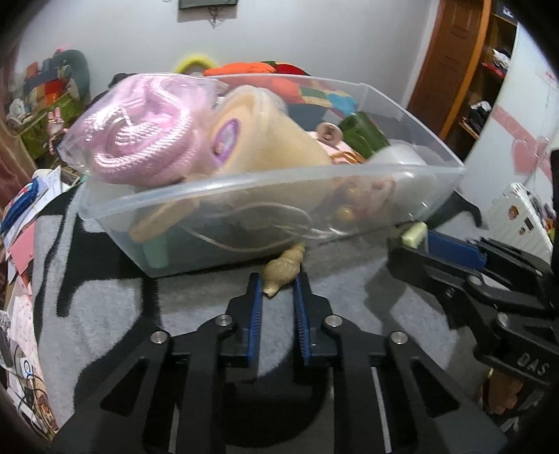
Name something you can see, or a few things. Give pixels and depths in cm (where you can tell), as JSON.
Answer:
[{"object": "tile", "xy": [413, 234], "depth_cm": 10.1}, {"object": "clear plastic bin", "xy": [244, 184]}, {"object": "tan seashell", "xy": [284, 267], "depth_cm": 12.5}]

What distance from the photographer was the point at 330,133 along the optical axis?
0.151m

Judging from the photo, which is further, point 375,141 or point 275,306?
point 375,141

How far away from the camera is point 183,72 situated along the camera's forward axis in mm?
1171

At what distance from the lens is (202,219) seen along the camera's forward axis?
9.0 cm

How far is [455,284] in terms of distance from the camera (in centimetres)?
6.9

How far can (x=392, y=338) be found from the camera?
6.4 cm

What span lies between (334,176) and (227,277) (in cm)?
8.8

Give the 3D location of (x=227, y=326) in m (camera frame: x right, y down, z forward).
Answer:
(-0.020, 0.039, 0.075)

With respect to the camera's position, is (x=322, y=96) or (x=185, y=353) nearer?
(x=185, y=353)

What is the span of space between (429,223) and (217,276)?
0.209 meters

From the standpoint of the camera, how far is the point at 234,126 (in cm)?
9.6

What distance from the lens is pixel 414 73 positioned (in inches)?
60.86

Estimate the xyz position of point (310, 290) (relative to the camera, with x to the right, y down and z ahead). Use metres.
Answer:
(0.015, 0.032, 0.102)

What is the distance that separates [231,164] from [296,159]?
0.103 feet

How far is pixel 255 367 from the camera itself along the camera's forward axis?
0.323 feet

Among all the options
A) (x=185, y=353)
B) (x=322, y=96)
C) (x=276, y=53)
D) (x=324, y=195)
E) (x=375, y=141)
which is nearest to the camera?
(x=185, y=353)

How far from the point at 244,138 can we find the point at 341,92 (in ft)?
0.648
